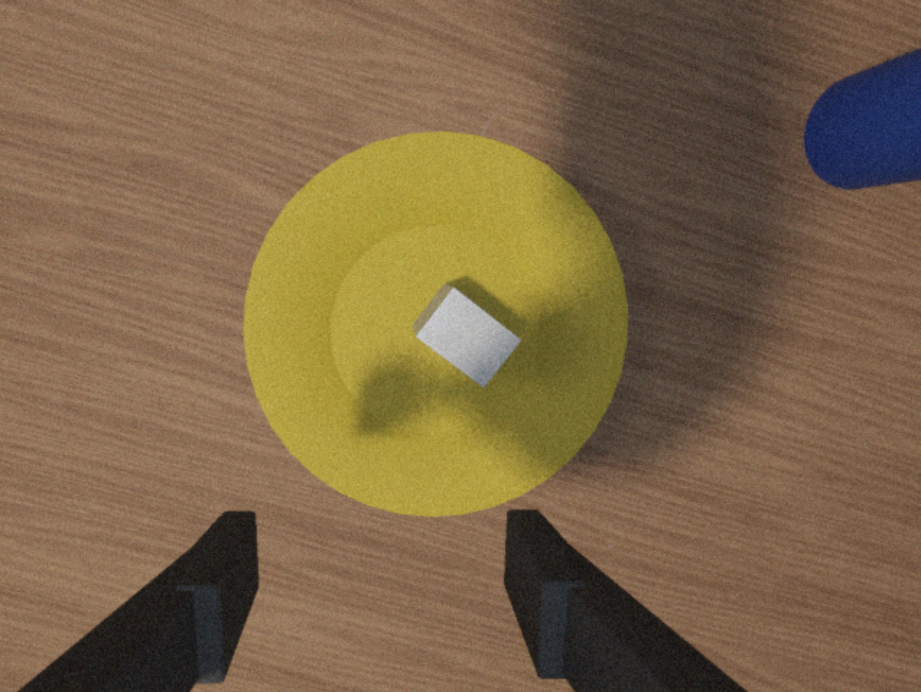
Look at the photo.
Give the distance from the end effector fingertips to the plate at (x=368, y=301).
[a] 272 millimeters
[b] 521 millimeters
[c] 142 millimeters
c
For alignment with the block, what lateral step should the arm take?
[a] right by 33 millimeters
[b] left by 33 millimeters
a
Is the cylinder to the gripper's left or to its right?
[a] right
[b] left
a
How big is the gap between the gripper tips and pixel (x=702, y=88)?
[a] 242 millimeters
[b] 107 millimeters
[c] 161 millimeters
[d] 364 millimeters
a
you're the gripper. is pixel (x=215, y=48) less than 400 millimeters from your fingertips?
[a] Yes
[b] No
a
how much distance between gripper fingers and pixel (x=238, y=243)
[a] 656 millimeters
[b] 169 millimeters
[c] 333 millimeters
b
Distance the end effector must still advance to draw even with the cylinder?
[a] 177 millimeters
[b] 97 millimeters
[c] 53 millimeters
[d] 323 millimeters
b
What's the range from the camera to the block?
[a] 712 millimeters
[b] 148 millimeters
[c] 249 millimeters
[d] 421 millimeters
c
